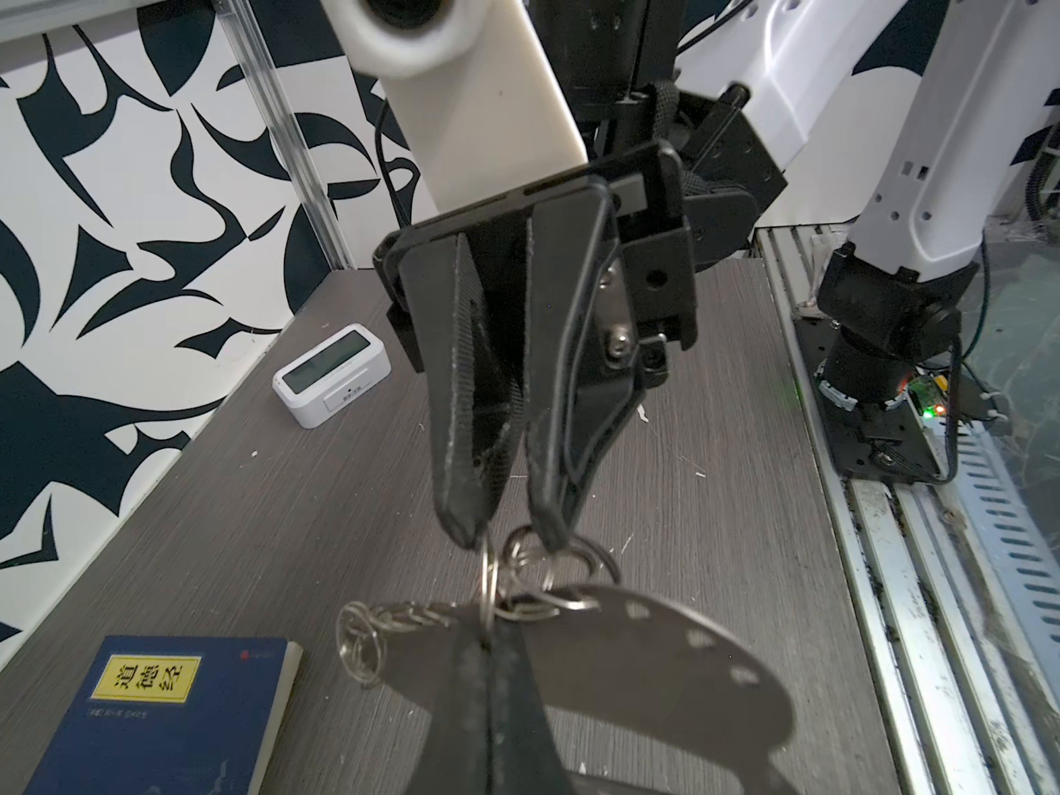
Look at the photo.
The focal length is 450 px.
Work out how far the white digital clock near <344, 366> is from the camera's viewpoint. Measure in millimetres. Digits only.
Answer: 562
Work out how far the blue book near <164, 737> is from the camera's viewpoint. Measure in millimetres. Digits only.
Answer: 341
real length of the white digital clock near <344, 366> (millimetres)? Digits only.
Answer: 134
Ignore everything else; how wide is the white digital clock near <344, 366> (millimetres)? Digits only.
Answer: 82
